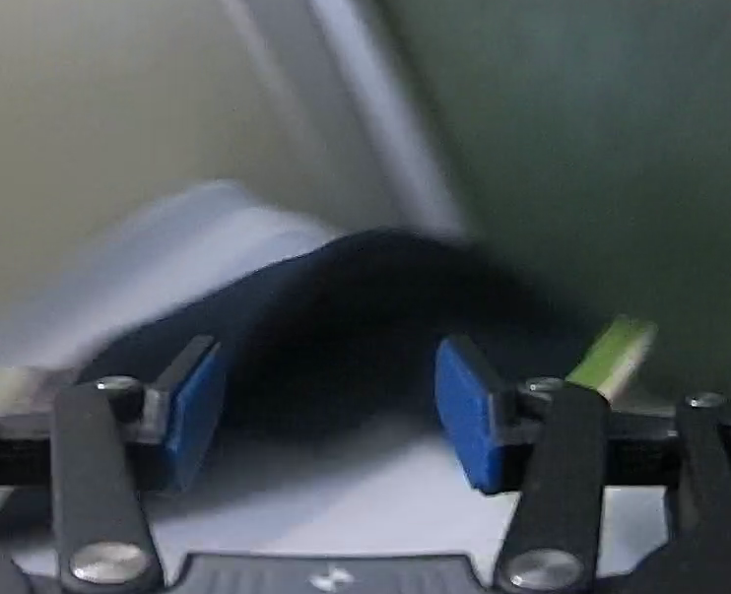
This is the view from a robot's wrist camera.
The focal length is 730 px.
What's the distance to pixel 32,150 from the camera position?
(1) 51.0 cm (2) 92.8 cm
1
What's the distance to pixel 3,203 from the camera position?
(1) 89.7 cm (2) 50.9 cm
2
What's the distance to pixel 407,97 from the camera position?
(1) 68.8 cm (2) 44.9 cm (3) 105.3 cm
2
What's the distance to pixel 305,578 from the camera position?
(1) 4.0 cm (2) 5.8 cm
2
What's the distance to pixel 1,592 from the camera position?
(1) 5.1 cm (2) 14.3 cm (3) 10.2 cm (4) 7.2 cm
1
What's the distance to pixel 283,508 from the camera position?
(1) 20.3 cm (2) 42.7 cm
1
